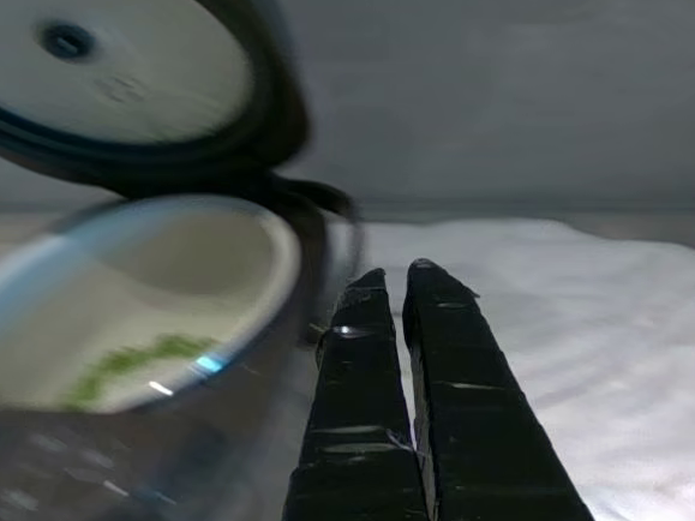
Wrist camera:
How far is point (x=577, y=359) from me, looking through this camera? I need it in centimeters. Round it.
The camera sees point (x=577, y=359) at a depth of 54 centimeters.
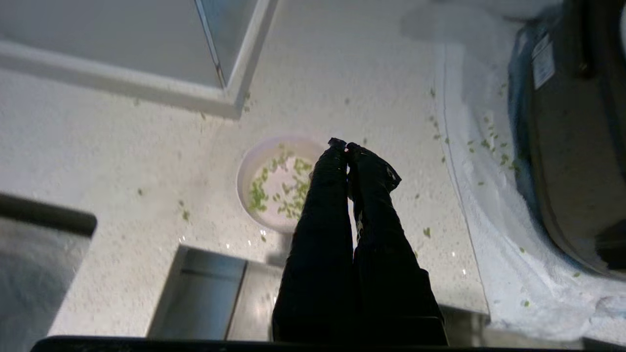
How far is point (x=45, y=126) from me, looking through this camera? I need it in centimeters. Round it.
The camera sees point (x=45, y=126) at a depth of 41 centimeters.
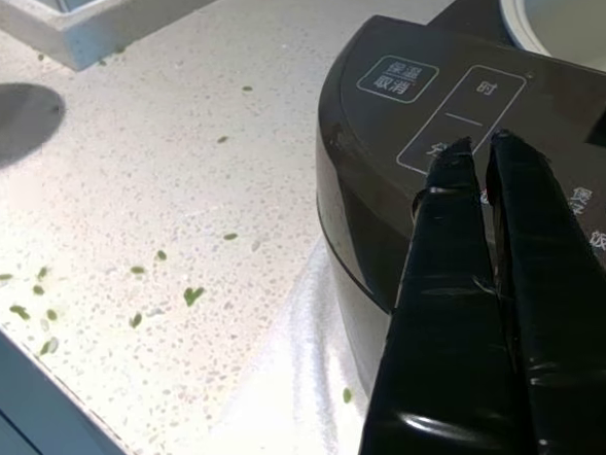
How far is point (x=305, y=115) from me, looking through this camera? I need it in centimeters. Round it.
The camera sees point (x=305, y=115) at a depth of 46 centimeters.
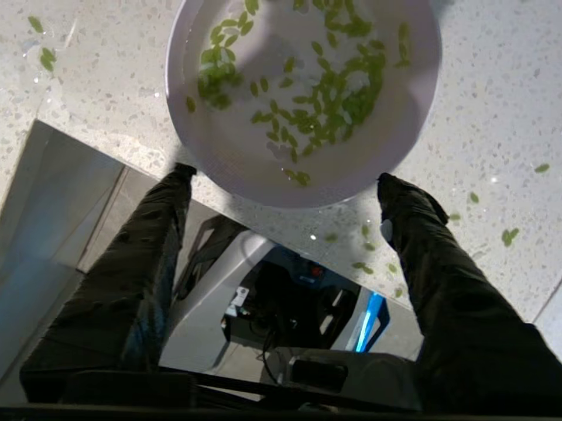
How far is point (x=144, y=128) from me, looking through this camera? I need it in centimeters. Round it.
The camera sees point (x=144, y=128) at a depth of 21 centimeters.
